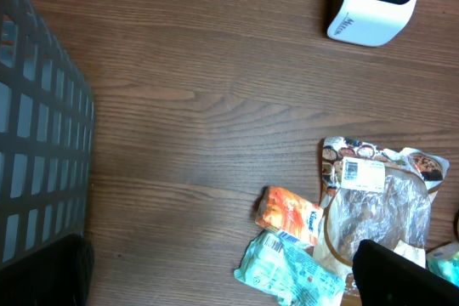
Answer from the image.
Input: Which way, and how far, should the hand shift sideways to be centered on the teal packet near (280, 270)?
Options: left 7 centimetres | right 7 centimetres
Output: right 7 centimetres
Input: How far ahead of the fingertips, along the gripper's axis, is the teal packet near (280, 270)?
Options: 17 centimetres | 26 centimetres | 11 centimetres
Output: 17 centimetres
